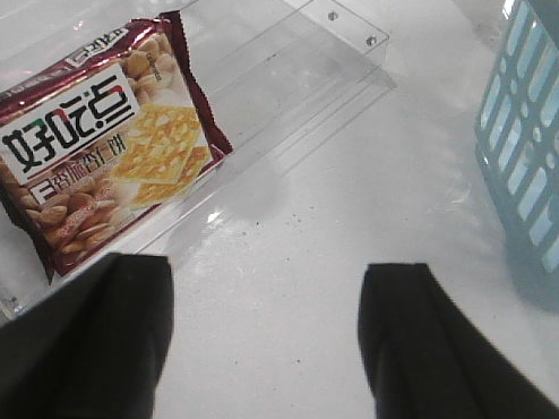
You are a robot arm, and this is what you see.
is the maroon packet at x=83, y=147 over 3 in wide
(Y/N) Y.
